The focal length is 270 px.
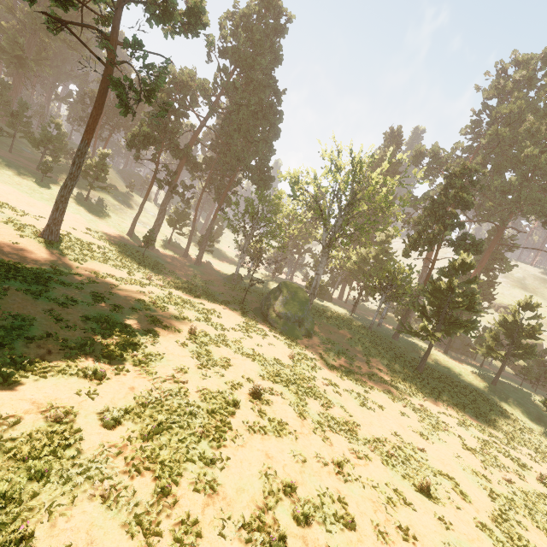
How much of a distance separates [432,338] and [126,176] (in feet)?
269

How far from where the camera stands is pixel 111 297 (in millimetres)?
18953

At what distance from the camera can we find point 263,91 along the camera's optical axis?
1524 inches

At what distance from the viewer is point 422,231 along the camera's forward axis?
3406 centimetres

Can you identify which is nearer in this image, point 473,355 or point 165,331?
point 165,331

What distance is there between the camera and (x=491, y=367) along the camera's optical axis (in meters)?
45.1

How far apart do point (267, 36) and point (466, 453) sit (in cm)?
5233

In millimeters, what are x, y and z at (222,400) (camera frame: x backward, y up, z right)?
(-12820, -5949, -2384)

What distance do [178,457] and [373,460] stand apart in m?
10.1

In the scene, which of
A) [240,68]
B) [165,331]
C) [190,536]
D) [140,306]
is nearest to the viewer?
[190,536]

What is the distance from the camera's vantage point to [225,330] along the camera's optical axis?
21.8m

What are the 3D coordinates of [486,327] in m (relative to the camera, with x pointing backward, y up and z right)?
(-45.94, -9.12, 35.82)

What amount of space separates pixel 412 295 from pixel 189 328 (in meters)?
29.9

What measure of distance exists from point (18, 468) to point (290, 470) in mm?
8271

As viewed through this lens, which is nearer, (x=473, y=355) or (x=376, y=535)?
(x=376, y=535)

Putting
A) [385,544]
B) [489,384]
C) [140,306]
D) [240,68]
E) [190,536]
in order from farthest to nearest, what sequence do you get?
[240,68], [489,384], [140,306], [385,544], [190,536]

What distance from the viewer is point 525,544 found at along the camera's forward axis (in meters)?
11.8

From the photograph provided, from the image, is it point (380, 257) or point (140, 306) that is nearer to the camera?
point (140, 306)

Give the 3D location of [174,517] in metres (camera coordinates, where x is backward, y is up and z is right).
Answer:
(-7.15, -6.38, -2.58)

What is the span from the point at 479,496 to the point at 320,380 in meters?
10.1

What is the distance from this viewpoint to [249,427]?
1169cm

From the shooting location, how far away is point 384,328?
43094mm

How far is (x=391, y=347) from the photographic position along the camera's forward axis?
34750 millimetres
